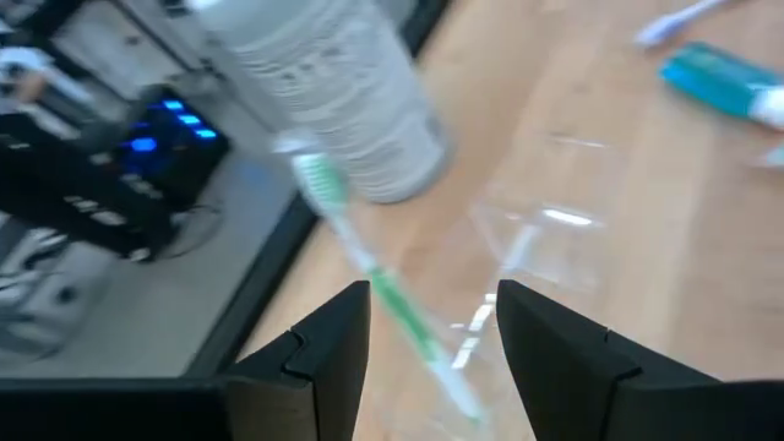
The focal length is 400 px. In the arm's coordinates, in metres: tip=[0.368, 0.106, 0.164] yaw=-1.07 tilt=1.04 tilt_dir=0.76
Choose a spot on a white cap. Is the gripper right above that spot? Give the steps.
White cap: pixel (763, 103)
Going straight down, the gripper lands at: (529, 412)
Error right in the picture ≈ 0.180 m
Error up in the picture ≈ 0.159 m
Picture right, in the arm's axes = (cos(yaw), sin(yaw)) = (cos(-1.07), sin(-1.07)) = (0.480, -0.877)
Picture up, in the arm's axes = (-sin(yaw), cos(yaw)) = (0.877, 0.480)
Move = error right × picture right + error up × picture up = 0.180 × (0.480, -0.877) + 0.159 × (0.877, 0.480) = (0.226, -0.082) m
Target = tip + move = (0.368, 0.106) + (0.226, -0.082) = (0.594, 0.024) m
Length of the move = √(0.226² + (-0.082)²) = 0.240 m
Lined up (within 0.02 m)? 0.240 ≥ 0.02, so no
